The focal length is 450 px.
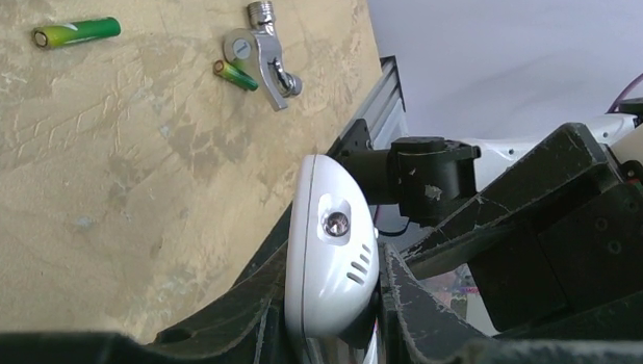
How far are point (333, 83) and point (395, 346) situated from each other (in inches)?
18.33

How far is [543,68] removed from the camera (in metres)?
0.657

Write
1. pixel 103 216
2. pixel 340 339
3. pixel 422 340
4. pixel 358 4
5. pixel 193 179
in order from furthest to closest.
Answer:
pixel 358 4, pixel 193 179, pixel 103 216, pixel 340 339, pixel 422 340

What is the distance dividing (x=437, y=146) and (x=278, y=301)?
36.5 centimetres

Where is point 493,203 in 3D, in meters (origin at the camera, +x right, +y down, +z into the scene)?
(0.071, 0.009, 0.178)

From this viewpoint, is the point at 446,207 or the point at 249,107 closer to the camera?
the point at 249,107

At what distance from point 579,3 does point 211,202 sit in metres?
0.584

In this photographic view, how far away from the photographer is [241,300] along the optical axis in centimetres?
9.4

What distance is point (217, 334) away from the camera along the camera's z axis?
0.249 feet

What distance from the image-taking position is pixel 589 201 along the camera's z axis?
0.534 ft

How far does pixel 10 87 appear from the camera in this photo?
208 millimetres

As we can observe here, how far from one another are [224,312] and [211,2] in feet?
0.967

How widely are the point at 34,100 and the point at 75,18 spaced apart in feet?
0.163

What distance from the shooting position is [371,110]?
629 millimetres

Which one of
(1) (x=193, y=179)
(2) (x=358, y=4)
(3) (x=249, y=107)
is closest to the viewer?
(1) (x=193, y=179)

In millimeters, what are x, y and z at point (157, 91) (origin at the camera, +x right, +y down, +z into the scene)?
(-99, -56, 282)

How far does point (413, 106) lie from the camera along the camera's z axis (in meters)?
0.762

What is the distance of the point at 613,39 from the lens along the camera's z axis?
603 millimetres

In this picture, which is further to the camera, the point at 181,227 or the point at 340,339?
the point at 181,227

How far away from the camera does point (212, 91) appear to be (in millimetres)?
328

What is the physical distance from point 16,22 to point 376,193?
0.339 metres

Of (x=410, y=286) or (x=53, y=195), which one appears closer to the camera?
(x=410, y=286)

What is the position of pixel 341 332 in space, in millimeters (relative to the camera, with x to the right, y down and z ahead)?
(4, 31, 93)
